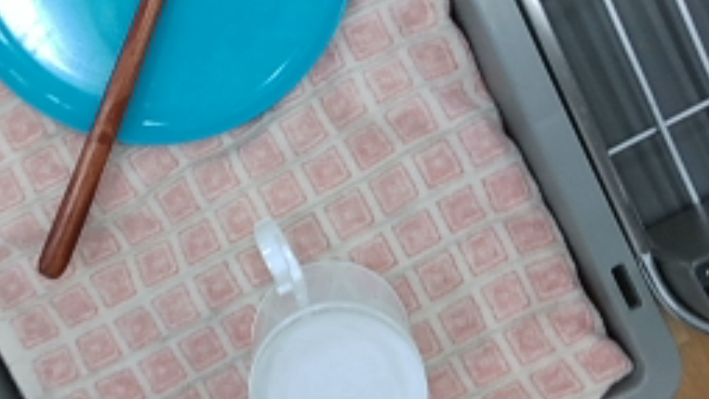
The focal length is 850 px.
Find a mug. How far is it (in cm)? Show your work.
Position in the image: (339, 383)
Opposite edges: (253, 353), (423, 362)
Apparent size = sqrt((423 - 253)^2 + (362 - 353)^2) = 170 px
Physical size: about 6.2 cm
Depth = focal length * physical size / apparent size = 850 * 6.2 / 170 = 31.0 cm
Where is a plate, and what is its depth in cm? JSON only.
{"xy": [205, 34], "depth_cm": 36.4}
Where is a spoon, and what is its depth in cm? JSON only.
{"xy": [118, 96], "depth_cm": 35.6}
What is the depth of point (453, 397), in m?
0.388
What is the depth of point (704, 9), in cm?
42.3
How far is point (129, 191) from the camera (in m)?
0.381
